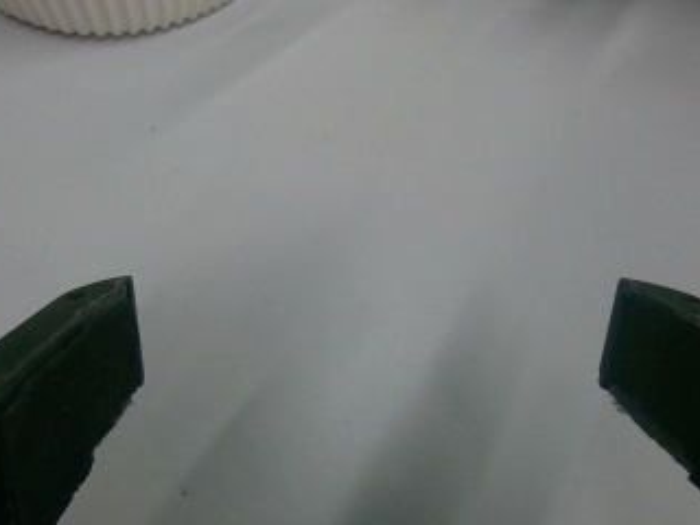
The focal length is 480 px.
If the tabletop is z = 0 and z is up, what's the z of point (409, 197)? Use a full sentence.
Measured up from the tabletop, point (409, 197) is at 0mm.
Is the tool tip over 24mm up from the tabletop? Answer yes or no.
Yes
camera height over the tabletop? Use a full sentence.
The lens's height over the tabletop is 132mm.
